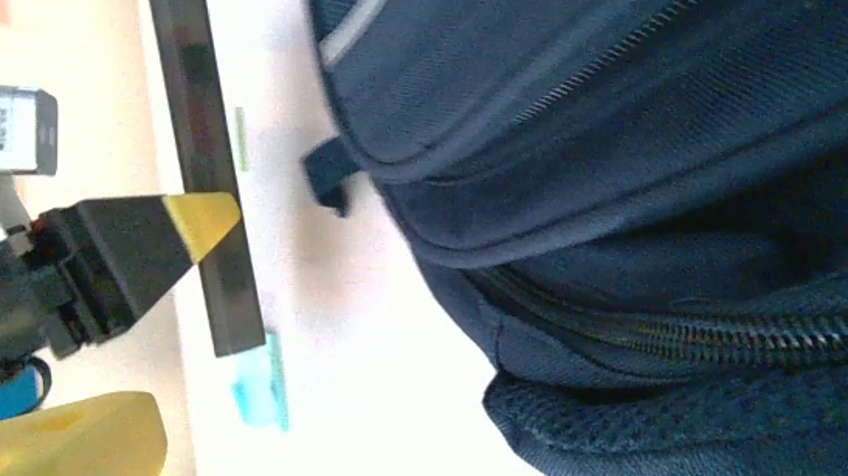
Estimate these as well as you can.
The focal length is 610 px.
* **the zipper @ (x=681, y=337) left-right offset from the jaws (inches; use signs: + is right):** 1.6
* **the black strap camera distance (inches):** 13.2
* **forward gap from the gripper tips along the approach axis to the zipper @ (x=681, y=337) (inches):** 0.8
* **the black strap lateral offset from the jaws (inches; positive means right):** -3.0
